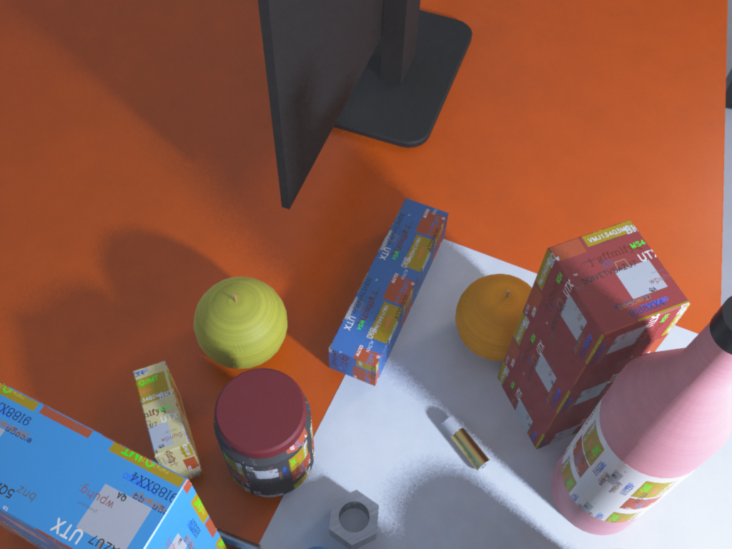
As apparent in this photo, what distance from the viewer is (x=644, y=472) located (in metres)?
0.51

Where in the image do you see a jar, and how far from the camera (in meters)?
(265, 432), 0.571 meters

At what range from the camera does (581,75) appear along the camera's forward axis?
931mm

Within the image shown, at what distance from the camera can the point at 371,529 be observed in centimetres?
61.9

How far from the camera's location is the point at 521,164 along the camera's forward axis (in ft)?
2.80

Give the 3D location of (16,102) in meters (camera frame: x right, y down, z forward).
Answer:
(-0.401, -0.197, 0.888)

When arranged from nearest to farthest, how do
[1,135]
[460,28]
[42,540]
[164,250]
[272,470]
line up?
[42,540] < [272,470] < [164,250] < [1,135] < [460,28]

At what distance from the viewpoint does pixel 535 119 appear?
891 mm

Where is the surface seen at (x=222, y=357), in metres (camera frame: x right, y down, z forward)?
(-0.124, 0.071, 0.668)

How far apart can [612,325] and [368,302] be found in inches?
10.16

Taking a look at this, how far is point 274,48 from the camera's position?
1.848 ft

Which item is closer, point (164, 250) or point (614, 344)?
point (614, 344)

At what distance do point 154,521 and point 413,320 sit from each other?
36.2 cm

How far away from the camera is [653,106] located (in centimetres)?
90.6

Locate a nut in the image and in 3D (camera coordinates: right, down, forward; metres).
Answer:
[350, 503], at (-0.013, 0.188, 0.634)

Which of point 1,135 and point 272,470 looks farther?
point 1,135

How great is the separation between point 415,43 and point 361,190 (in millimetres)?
209

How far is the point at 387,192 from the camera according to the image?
2.719 feet

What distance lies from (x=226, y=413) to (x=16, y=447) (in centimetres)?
15.7
